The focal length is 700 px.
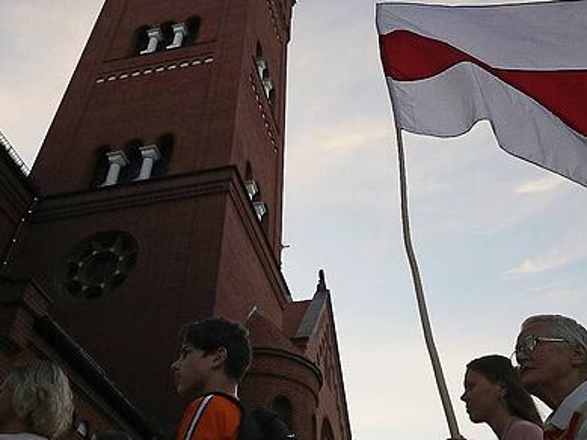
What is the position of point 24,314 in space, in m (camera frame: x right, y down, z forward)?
(-3.61, 1.26, 9.63)

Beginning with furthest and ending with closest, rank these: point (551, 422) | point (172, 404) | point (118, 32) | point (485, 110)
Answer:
1. point (118, 32)
2. point (172, 404)
3. point (485, 110)
4. point (551, 422)

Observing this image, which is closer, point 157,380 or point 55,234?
point 157,380

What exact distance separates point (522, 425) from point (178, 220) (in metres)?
13.4

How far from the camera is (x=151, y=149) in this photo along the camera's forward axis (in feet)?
60.7

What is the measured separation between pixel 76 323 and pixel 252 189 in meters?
6.90

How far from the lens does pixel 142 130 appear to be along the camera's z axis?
63.2 feet

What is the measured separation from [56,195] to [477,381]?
51.3 feet

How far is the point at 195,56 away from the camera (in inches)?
828

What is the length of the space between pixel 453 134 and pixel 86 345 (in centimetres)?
1194

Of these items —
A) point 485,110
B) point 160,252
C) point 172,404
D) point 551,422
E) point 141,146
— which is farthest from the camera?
point 141,146

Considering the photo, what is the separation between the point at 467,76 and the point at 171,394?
10473 mm

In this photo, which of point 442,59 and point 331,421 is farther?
point 331,421

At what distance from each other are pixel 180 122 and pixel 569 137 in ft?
52.2

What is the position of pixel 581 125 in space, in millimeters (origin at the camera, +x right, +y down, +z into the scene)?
(1724, -566, 4097)

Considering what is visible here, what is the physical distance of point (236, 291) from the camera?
628 inches

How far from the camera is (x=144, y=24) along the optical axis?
23.3m

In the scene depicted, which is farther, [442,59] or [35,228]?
[35,228]

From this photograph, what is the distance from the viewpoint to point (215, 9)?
22812 millimetres

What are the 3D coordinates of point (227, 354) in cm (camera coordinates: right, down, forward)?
(-27, 54, 285)

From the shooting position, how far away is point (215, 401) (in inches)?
100

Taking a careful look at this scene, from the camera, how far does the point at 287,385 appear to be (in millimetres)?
15430

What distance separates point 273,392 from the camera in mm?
15196
